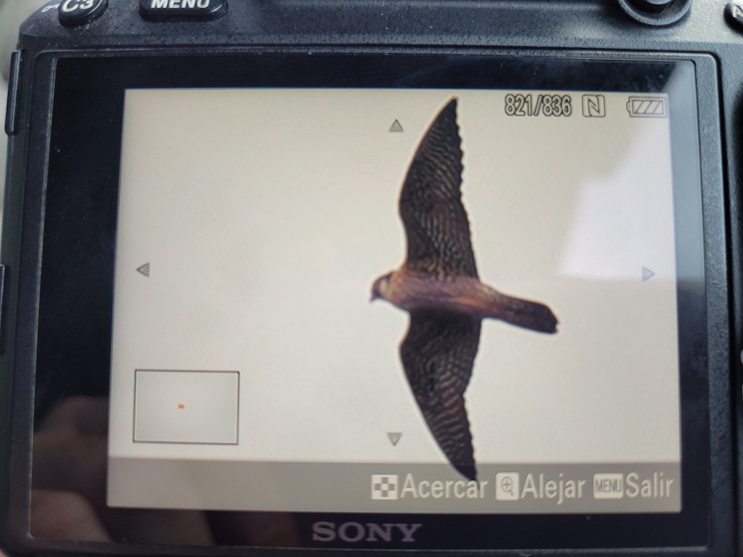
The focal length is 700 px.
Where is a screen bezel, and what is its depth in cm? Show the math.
Location: (93, 252)
Opposite edges: (52, 142), (707, 397)
Size in pixels = √((707 − 52)² + (397 − 142)²) = 703 px
Real size ≈ 7.8 cm
Depth = focal length × real size / size in pixels = 700 × 7.8 / 703 = 7.8 cm
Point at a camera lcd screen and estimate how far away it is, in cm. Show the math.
Location: (394, 294)
Opposite edges: (45, 242), (706, 336)
Size in pixels = √((706 − 45)² + (336 − 242)²) = 668 px
Real size ≈ 7.2 cm
Depth = focal length × real size / size in pixels = 700 × 7.2 / 668 = 7.5 cm
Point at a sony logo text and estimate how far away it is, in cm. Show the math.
Location: (363, 531)
Opposite edges: (312, 531), (415, 531)
Size in pixels = 415 − 312 = 103 px
Real size ≈ 1.1 cm
Depth = focal length × real size / size in pixels = 700 × 1.1 / 103 = 7.5 cm
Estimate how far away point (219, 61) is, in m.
0.078
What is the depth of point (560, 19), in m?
0.079
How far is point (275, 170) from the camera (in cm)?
7.7
